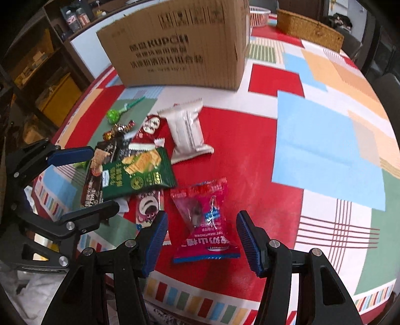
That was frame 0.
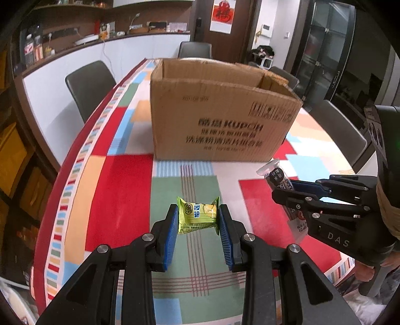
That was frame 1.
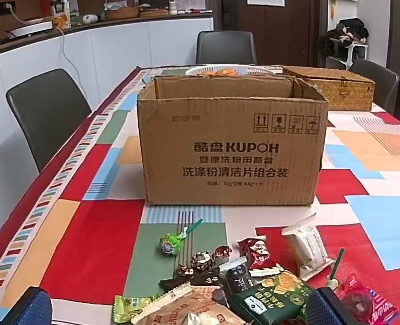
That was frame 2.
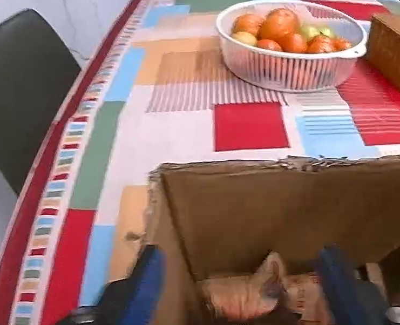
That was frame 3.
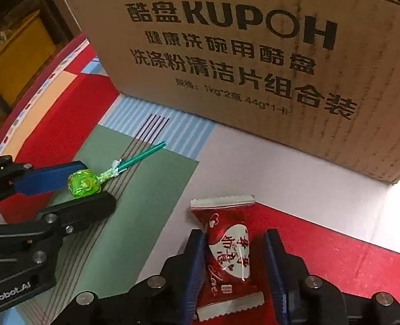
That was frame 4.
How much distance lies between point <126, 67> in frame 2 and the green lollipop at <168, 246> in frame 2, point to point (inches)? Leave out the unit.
84.0
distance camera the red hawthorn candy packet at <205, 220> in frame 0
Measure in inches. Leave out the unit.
4.7
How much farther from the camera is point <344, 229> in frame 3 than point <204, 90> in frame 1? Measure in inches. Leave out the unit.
1.9
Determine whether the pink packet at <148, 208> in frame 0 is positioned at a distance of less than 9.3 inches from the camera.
yes
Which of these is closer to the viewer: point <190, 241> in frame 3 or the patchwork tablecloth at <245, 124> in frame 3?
point <190, 241> in frame 3
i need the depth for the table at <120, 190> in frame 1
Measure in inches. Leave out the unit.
8.9
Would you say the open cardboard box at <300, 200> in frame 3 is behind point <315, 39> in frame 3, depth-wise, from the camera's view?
no
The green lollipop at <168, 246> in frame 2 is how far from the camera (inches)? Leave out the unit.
13.0
